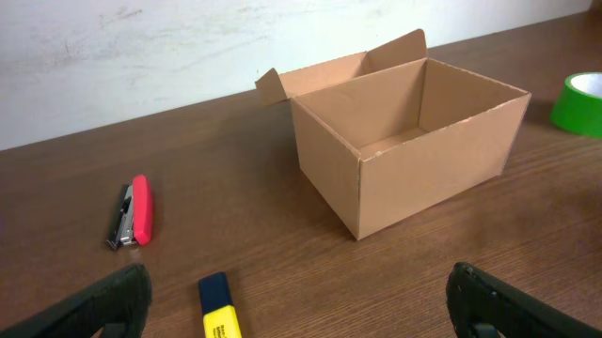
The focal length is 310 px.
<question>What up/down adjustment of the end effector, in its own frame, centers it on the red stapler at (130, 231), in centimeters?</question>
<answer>Down: 12.7 centimeters.</answer>
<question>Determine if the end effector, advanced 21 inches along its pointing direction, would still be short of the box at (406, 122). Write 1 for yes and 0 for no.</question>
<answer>0</answer>
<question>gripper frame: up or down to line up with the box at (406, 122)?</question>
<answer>Down.</answer>
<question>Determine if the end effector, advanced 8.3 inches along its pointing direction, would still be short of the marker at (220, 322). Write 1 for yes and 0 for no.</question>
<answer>0</answer>
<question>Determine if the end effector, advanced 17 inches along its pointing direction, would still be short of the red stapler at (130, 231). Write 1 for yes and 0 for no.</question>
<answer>0</answer>
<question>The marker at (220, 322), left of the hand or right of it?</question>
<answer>Left.</answer>
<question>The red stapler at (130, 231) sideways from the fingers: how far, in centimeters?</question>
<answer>Left: 18.0 centimeters.</answer>
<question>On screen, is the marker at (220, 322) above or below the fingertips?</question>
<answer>Below.</answer>
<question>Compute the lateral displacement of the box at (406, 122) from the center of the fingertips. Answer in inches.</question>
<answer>Right: 5.8 inches.</answer>
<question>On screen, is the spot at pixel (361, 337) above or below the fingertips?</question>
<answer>Below.</answer>
